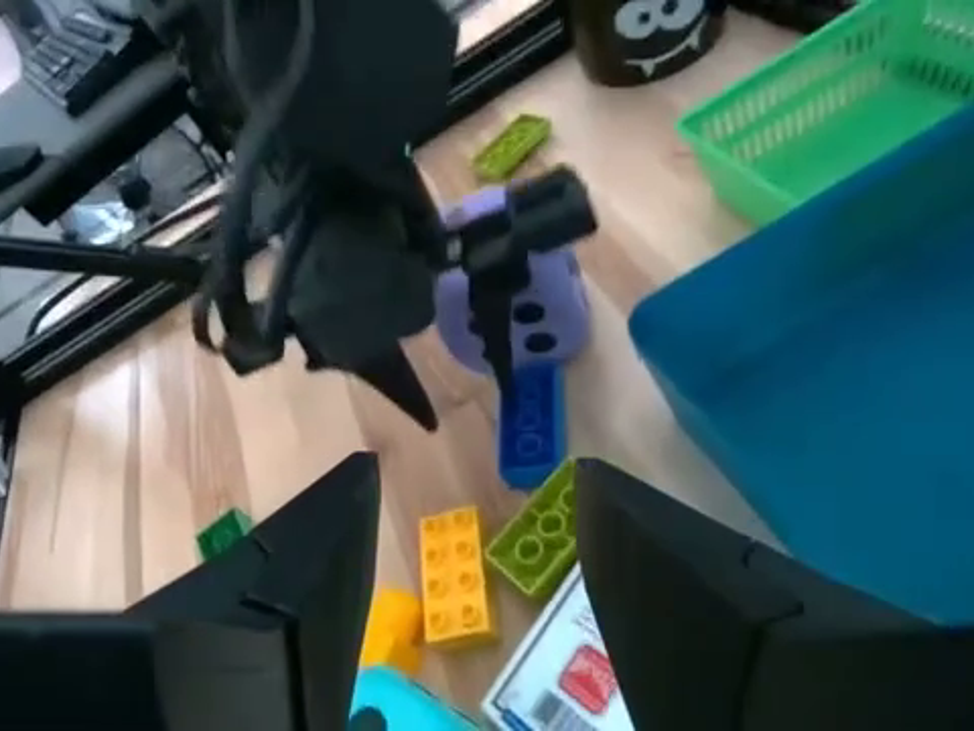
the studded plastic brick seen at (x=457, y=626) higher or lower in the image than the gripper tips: Lower
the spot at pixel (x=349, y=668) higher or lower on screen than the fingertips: Lower
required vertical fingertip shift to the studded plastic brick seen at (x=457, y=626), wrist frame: Down: 16.3 centimetres
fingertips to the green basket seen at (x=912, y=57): Right: 27.8 centimetres, then up: 9.1 centimetres, then forward: 32.4 centimetres
